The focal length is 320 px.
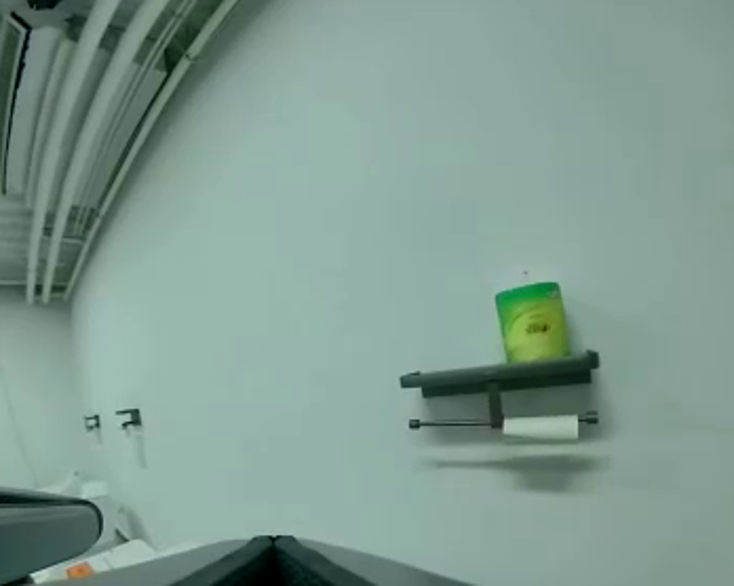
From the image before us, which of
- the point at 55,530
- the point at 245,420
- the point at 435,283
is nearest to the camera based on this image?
the point at 55,530

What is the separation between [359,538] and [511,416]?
1.405 feet

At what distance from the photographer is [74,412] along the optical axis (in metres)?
2.372

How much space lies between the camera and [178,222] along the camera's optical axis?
1180 millimetres

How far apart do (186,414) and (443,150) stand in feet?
3.854

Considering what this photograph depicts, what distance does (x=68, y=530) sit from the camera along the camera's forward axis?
0.080 m

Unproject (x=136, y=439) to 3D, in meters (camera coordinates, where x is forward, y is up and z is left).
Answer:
(1.345, -0.792, 1.285)

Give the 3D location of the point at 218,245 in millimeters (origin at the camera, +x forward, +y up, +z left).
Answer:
(991, 174, 478)

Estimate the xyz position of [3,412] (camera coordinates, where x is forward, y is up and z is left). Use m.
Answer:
(1.758, -1.018, 3.692)

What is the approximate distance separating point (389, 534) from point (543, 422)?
399 millimetres

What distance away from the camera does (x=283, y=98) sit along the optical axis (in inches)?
34.49

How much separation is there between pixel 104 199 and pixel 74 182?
0.970ft

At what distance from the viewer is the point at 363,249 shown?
2.234 ft

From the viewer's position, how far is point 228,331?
0.910m

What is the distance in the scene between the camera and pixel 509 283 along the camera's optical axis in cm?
52.4

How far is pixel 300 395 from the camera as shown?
2.387 feet

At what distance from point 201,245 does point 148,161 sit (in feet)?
3.026

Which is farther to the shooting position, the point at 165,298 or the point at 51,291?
the point at 51,291

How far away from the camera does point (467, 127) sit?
1.920 ft

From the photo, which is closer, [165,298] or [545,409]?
[545,409]

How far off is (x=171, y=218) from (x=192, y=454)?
1.010 meters

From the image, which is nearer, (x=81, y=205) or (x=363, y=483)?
(x=363, y=483)

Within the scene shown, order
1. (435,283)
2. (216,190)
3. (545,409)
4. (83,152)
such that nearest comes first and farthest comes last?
(545,409) < (435,283) < (216,190) < (83,152)
